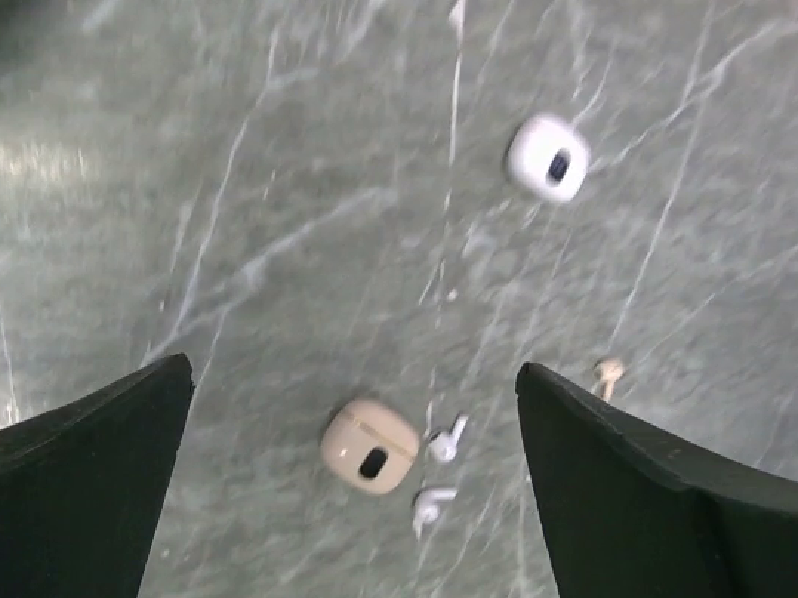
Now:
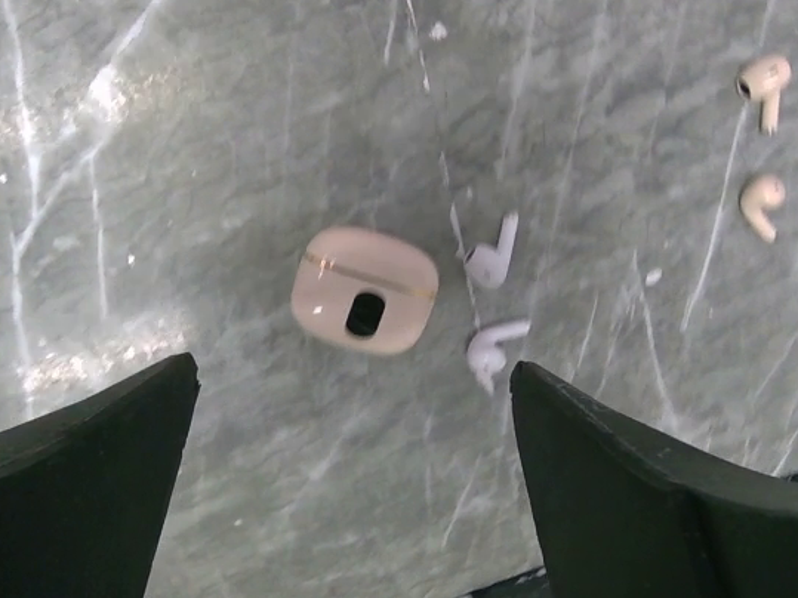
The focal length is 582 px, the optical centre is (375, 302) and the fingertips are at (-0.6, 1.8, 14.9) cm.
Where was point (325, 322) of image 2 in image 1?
[345, 462]
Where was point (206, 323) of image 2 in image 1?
[253, 443]
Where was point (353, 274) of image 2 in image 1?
[372, 433]
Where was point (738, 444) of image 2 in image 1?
out of view
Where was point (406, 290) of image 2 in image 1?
[401, 452]
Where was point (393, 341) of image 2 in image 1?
[382, 485]
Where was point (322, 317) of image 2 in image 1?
[344, 458]
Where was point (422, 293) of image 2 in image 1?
[408, 456]
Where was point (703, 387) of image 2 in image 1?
[544, 560]
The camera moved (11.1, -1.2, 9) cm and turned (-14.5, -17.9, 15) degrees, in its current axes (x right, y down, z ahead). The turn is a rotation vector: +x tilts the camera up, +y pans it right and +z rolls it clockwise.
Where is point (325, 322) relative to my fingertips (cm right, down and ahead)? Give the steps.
Match in image 1: (345, 462)
Lens distortion: small
Without the rotation = (345, 462) rotated by (14.5, 17.9, -15) degrees = (551, 293)
Disparity in x = 551 − 325 = 226 px
Pixels from centre = 551 − 375 = 176 px
Depth = (focal length × move right − pixels from centre × move ahead) ÷ disparity = (582 × 11.1 − 176 × 9) ÷ 226 = (6460.2 − 1584) ÷ 226 = 4876.2 ÷ 226 = 21.6 cm
Right of the camera = (x − centre x) × depth ÷ focal length = (325 − 375) × 21.6 ÷ 582 = -1.9 cm
Down from the camera = (y − centre y) × depth ÷ focal length = (322 − 302) × 21.6 ÷ 582 = 0.7 cm
From the fingertips = (right, down, depth) − fingertips = (-1.9, 0.7, 21.6) − (-0.6, 1.8, 14.9) = (-1.3, -1.1, 6.7) cm
If I closed now, would that point be between the fingertips? no
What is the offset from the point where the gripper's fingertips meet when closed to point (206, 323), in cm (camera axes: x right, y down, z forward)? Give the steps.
Match in image 1: (253, 443)
Lens distortion: small
Without the rotation = (253, 443) rotated by (14.5, 17.9, -15) degrees = (457, 295)
Disparity in x = 457 − 206 = 251 px
Pixels from centre = 457 − 375 = 82 px
Depth = (focal length × move right − pixels from centre × move ahead) ÷ disparity = (582 × 11.1 − 82 × 9) ÷ 251 = (6460.2 − 738) ÷ 251 = 5722.2 ÷ 251 = 22.8 cm
Right of the camera = (x − centre x) × depth ÷ focal length = (206 − 375) × 22.8 ÷ 582 = -6.6 cm
Down from the camera = (y − centre y) × depth ÷ focal length = (323 − 302) × 22.8 ÷ 582 = 0.8 cm
From the fingertips = (right, down, depth) − fingertips = (-6.6, 0.8, 22.8) − (-0.6, 1.8, 14.9) = (-6.0, -1.0, 7.9) cm
If I closed now, would that point be between the fingertips? no
